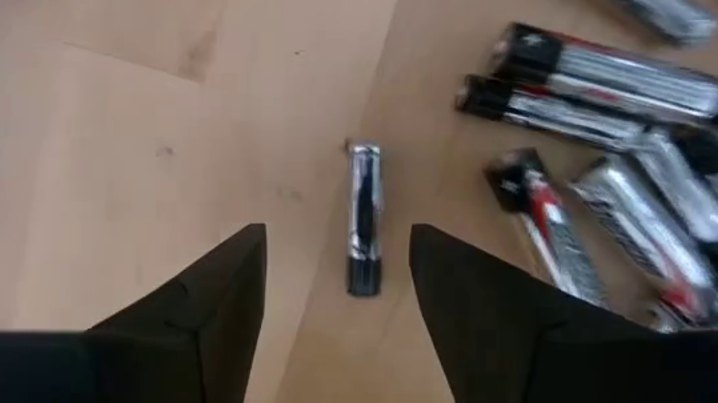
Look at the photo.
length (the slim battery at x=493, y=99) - 4.4 centimetres
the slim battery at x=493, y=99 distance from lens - 10.7 centimetres
